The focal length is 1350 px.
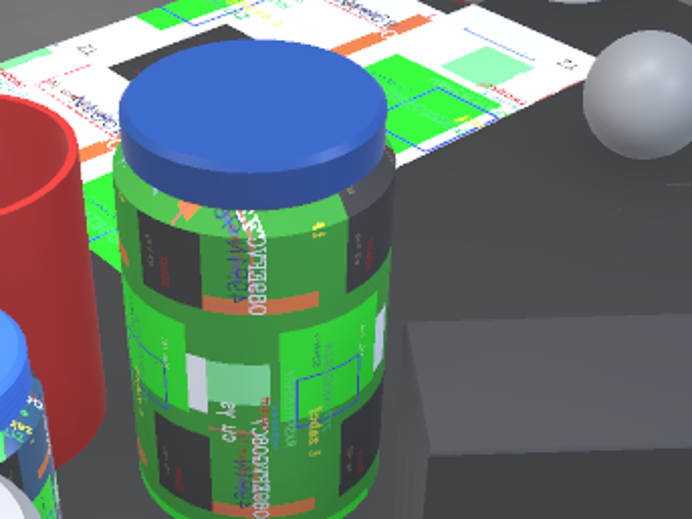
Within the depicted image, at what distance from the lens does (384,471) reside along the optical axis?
463 millimetres

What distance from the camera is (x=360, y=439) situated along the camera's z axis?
42.4 centimetres

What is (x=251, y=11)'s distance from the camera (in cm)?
76.2

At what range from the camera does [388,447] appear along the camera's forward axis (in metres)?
0.473

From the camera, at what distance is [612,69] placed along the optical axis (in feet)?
2.001

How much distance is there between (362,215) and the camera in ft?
1.223

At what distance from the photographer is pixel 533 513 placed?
366 mm
